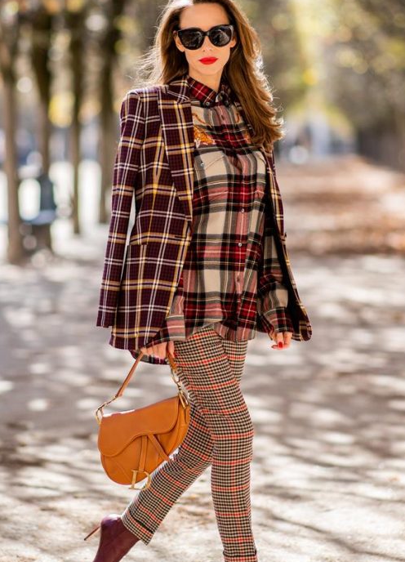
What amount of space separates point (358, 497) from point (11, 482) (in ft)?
5.49

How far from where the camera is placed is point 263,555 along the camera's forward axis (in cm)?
491

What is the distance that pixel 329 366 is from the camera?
31.3 feet

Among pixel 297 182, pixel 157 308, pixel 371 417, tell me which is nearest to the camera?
pixel 157 308

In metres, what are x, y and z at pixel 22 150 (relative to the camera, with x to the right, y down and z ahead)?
(-8.31, -6.01, 57.32)

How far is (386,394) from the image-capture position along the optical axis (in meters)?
8.36

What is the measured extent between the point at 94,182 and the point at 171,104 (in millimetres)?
42973

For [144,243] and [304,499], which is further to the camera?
[304,499]

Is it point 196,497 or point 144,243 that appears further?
point 196,497

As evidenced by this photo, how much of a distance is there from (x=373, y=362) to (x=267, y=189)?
5.76 meters

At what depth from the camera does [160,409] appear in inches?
158

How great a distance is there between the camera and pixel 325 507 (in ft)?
18.4

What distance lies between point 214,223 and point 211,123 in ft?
1.12

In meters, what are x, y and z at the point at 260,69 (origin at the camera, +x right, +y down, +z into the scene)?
(0.20, -0.73, 4.27)

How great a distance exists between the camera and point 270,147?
13.7ft

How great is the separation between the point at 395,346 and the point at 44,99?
1104 centimetres

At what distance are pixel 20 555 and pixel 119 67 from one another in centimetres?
2570

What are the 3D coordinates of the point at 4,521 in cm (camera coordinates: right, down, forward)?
(-85, 103, 535)

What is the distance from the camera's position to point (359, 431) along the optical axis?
7211 mm

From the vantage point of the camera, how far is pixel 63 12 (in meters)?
21.4

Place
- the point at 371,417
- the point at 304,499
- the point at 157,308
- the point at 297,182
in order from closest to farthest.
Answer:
1. the point at 157,308
2. the point at 304,499
3. the point at 371,417
4. the point at 297,182

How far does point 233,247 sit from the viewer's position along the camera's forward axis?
155 inches

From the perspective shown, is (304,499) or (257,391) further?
(257,391)
